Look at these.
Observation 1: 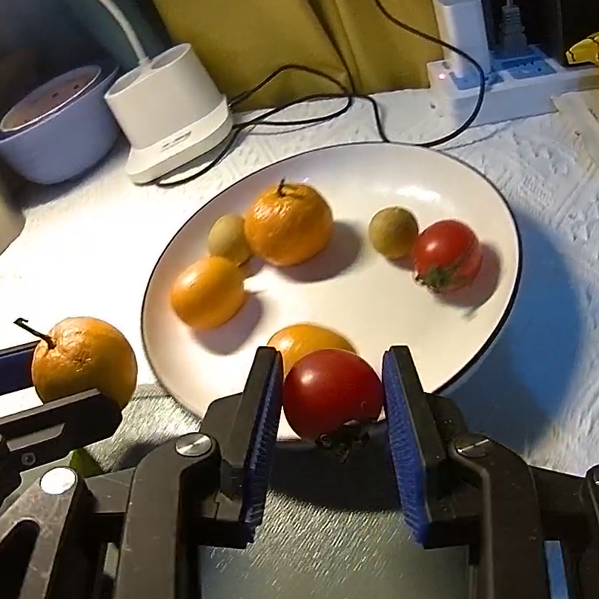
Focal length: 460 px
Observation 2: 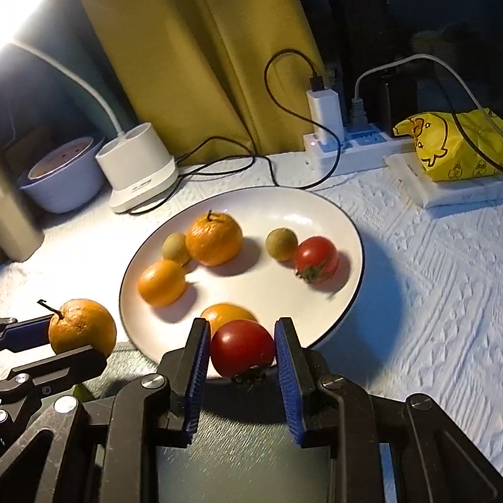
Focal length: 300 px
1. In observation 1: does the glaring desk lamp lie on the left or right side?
Left
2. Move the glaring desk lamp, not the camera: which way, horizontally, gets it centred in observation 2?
Right
